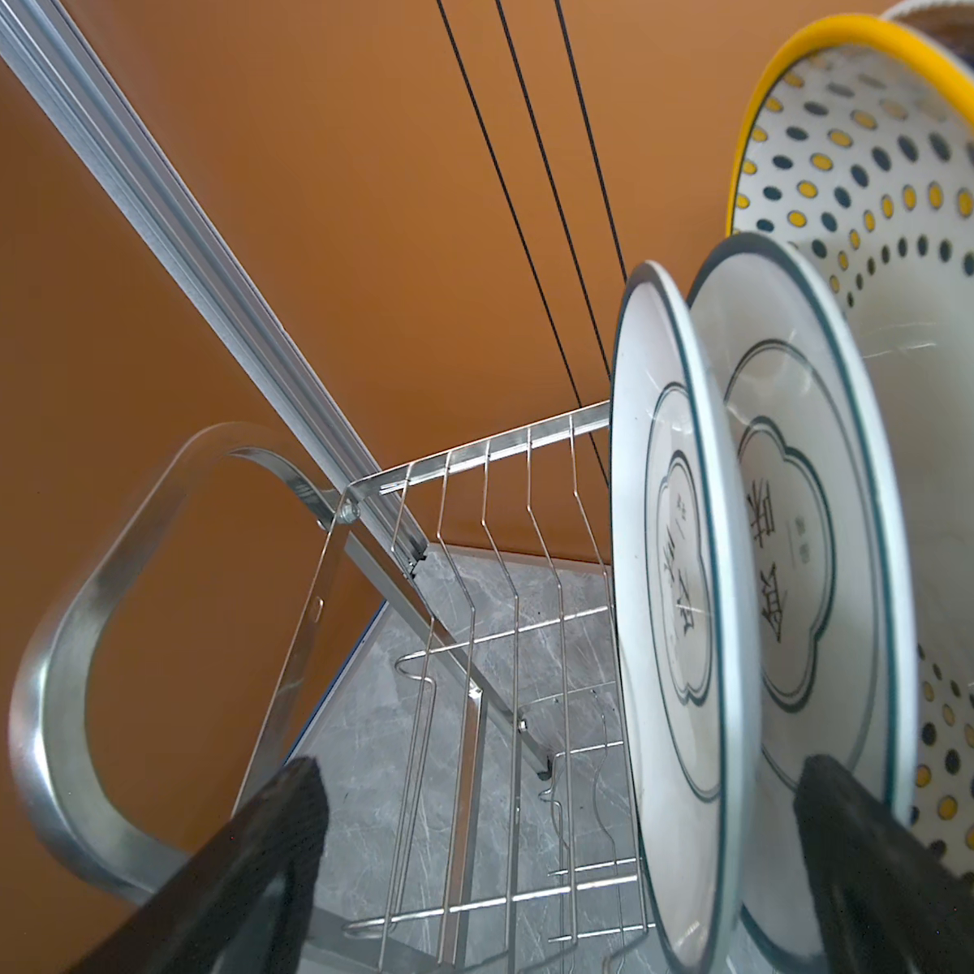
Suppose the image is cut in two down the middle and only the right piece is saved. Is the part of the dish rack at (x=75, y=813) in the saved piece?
No.
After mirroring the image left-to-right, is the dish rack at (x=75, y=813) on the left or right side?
Right.
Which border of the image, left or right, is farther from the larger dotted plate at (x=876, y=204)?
Left.
